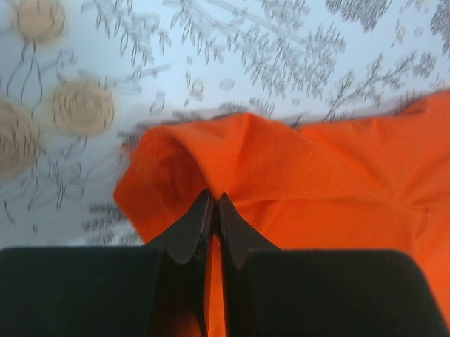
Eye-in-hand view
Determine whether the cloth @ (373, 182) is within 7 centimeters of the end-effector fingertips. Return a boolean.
False
